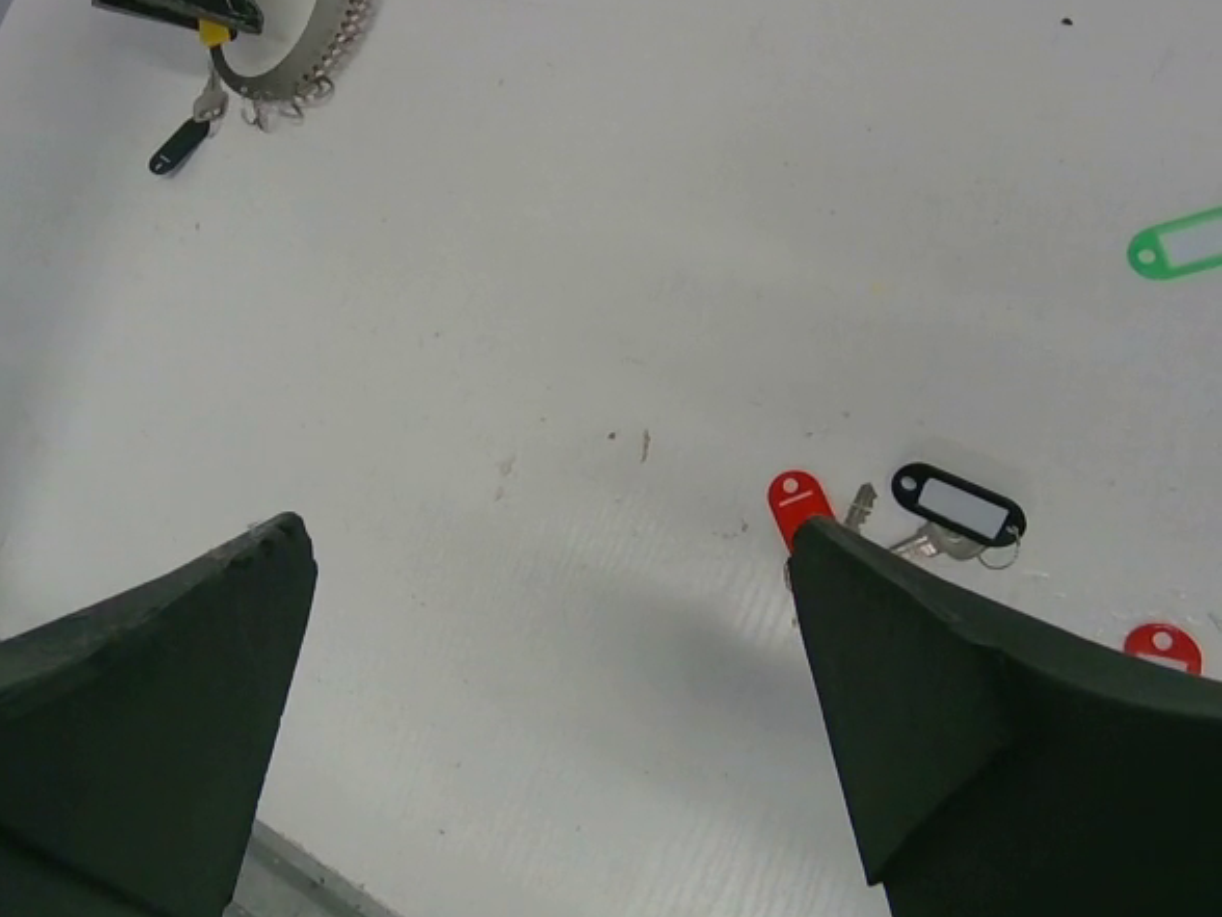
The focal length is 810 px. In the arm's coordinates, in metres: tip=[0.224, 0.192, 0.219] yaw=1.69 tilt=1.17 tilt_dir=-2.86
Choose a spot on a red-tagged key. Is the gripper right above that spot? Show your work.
Red-tagged key: at (797, 500)
Where the gripper would land: (727, 601)
Gap right in the image ≈ 0.031 m
Gap up in the image ≈ 0.041 m
Image right, in the arm's axes = (cos(yaw), sin(yaw)) = (cos(1.69), sin(1.69)) = (-0.119, 0.993)
Image up, in the arm's axes = (-sin(yaw), cos(yaw)) = (-0.993, -0.119)
Move = gap right × image right + gap up × image up = 0.031 × (-0.119, 0.993) + 0.041 × (-0.993, -0.119) = (-0.044, 0.026) m
Goal = tip + move = (0.224, 0.192) + (-0.044, 0.026) = (0.180, 0.218) m
Length of the move = √((-0.044)² + 0.026²) = 0.051 m
Lined up (within 0.02 m)? 0.051 ≥ 0.02, so no
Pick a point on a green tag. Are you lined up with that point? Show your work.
Green tag: at (1181, 246)
Where the gripper would land: (727, 601)
Gap right in the image ≈ 0.181 m
Gap up in the image ≈ 0.129 m
Image right, in the arm's axes = (cos(yaw), sin(yaw)) = (cos(1.69), sin(1.69)) = (-0.119, 0.993)
Image up, in the arm's axes = (-sin(yaw), cos(yaw)) = (-0.993, -0.119)
Move = gap right × image right + gap up × image up = 0.181 × (-0.119, 0.993) + 0.129 × (-0.993, -0.119) = (-0.150, 0.164) m
Goal = tip + move = (0.224, 0.192) + (-0.150, 0.164) = (0.074, 0.356) m
Length of the move = √((-0.150)² + 0.164²) = 0.222 m
Lined up (within 0.02 m)? 0.222 ≥ 0.02, so no
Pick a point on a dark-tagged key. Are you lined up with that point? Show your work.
Dark-tagged key: at (957, 498)
Where the gripper would land: (727, 601)
Gap right in the image ≈ 0.090 m
Gap up in the image ≈ 0.036 m
Image right, in the arm's axes = (cos(yaw), sin(yaw)) = (cos(1.69), sin(1.69)) = (-0.119, 0.993)
Image up, in the arm's axes = (-sin(yaw), cos(yaw)) = (-0.993, -0.119)
Move = gap right × image right + gap up × image up = 0.090 × (-0.119, 0.993) + 0.036 × (-0.993, -0.119) = (-0.046, 0.085) m
Goal = tip + move = (0.224, 0.192) + (-0.046, 0.085) = (0.178, 0.277) m
Length of the move = √((-0.046)² + 0.085²) = 0.097 m
Lined up (within 0.02 m)? 0.097 ≥ 0.02, so no
